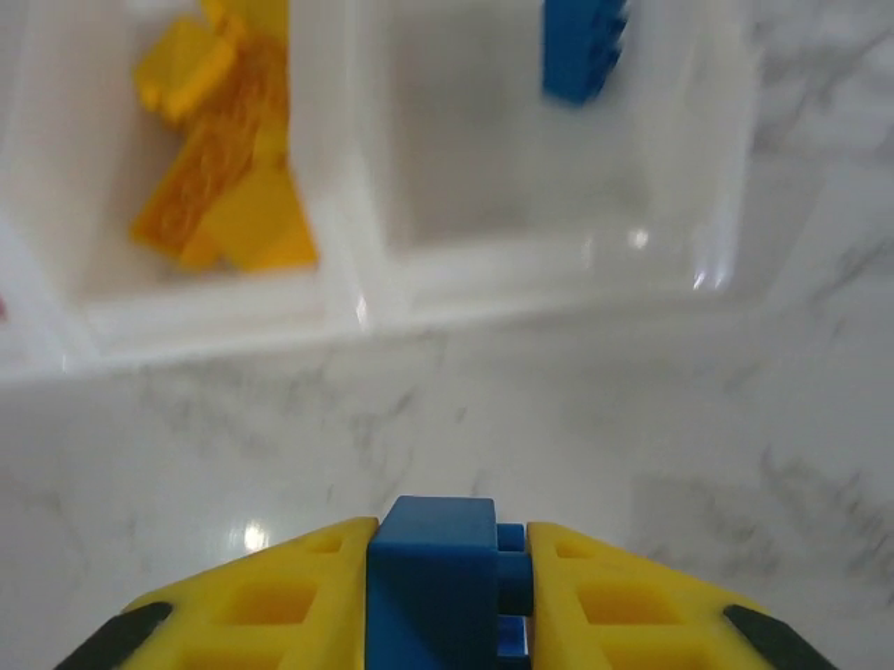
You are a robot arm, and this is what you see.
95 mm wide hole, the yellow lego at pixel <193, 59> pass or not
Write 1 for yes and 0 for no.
1
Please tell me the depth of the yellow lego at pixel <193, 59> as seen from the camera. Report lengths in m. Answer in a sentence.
The yellow lego at pixel <193, 59> has a depth from the camera of 0.242 m.
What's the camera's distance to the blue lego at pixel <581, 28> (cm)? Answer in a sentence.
From the lens, the blue lego at pixel <581, 28> is about 20.3 cm away.
